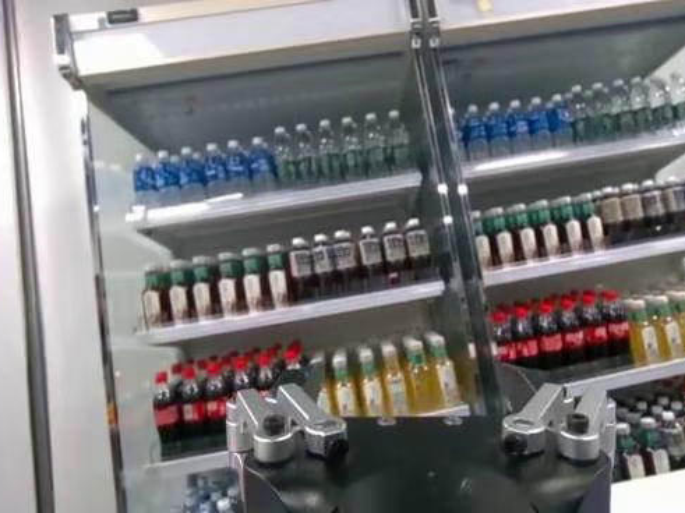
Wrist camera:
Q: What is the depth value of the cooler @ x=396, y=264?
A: Its depth is about 4.5 feet.
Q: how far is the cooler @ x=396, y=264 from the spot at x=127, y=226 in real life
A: My estimate is 2.6 feet.
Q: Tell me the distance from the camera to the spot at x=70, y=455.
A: That's 6.1 feet.
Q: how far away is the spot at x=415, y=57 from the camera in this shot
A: 4.3 feet, roughly.
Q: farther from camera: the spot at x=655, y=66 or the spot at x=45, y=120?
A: The spot at x=45, y=120, by depth.
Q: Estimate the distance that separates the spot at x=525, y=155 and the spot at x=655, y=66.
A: Around 2.1 feet.
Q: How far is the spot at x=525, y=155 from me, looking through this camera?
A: The depth is 4.7 feet.
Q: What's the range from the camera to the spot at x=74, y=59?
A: It's 4.1 feet away.
